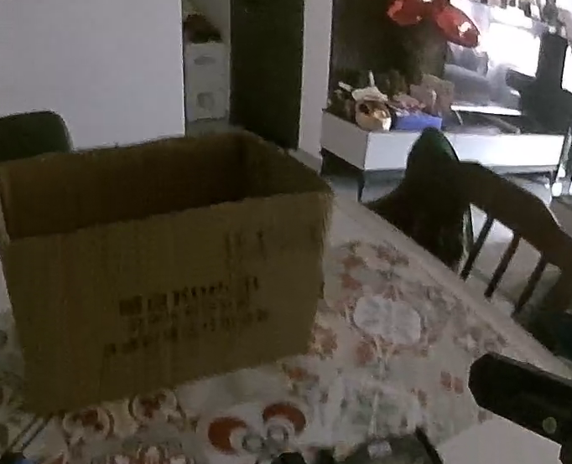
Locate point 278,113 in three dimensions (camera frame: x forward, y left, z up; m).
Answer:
(3.210, 0.020, 0.746)

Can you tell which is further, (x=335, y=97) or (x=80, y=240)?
(x=335, y=97)

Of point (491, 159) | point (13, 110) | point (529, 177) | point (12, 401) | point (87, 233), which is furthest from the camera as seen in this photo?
point (529, 177)

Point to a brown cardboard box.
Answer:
[166, 266]

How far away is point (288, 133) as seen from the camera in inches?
124.67

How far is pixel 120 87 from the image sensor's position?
55.94 inches

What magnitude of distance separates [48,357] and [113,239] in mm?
96

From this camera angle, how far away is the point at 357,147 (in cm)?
252.0

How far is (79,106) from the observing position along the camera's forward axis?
1374 mm

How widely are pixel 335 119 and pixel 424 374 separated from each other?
2307 mm

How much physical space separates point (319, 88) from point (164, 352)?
102.34 inches

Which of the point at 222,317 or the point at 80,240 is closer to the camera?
the point at 80,240

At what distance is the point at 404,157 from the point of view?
2605 mm

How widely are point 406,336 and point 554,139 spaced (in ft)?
11.49

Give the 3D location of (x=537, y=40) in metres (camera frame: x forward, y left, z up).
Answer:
(3.279, -1.893, 1.441)

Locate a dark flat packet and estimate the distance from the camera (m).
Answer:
[380,459], 0.327 m

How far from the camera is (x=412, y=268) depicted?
0.59m

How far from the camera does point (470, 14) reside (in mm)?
2869

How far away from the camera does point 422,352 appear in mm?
457
